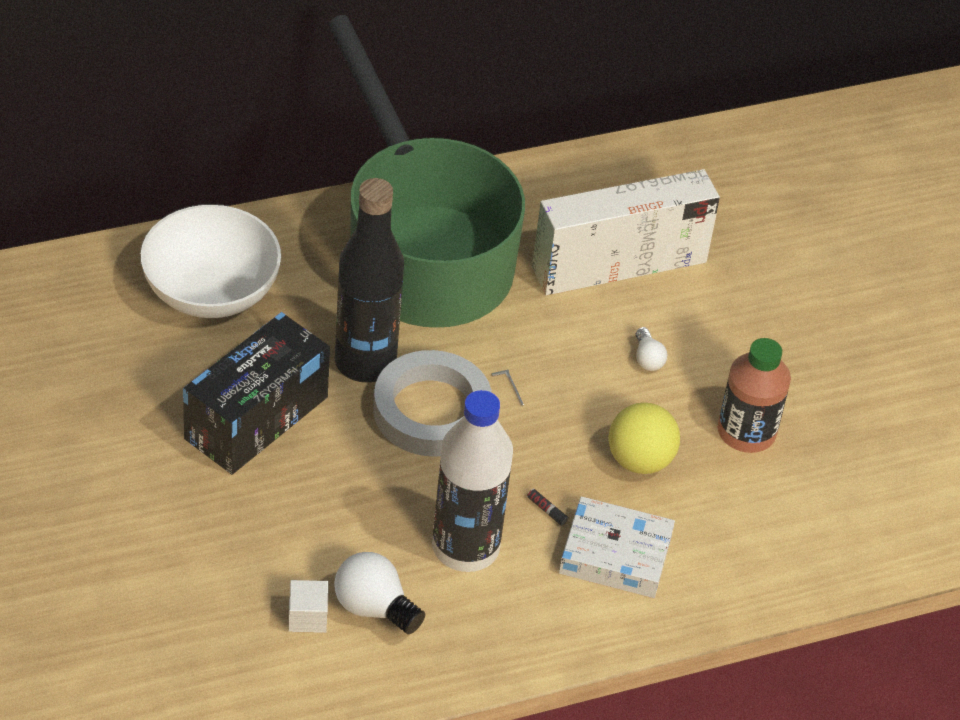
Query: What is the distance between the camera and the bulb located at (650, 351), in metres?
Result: 2.46 metres
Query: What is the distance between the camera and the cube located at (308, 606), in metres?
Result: 2.22 metres
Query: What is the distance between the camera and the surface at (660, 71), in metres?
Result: 2.93 metres
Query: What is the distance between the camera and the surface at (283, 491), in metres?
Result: 2.35 metres
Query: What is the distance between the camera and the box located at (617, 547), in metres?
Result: 2.30 metres
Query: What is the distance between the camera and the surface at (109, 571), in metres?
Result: 2.27 metres
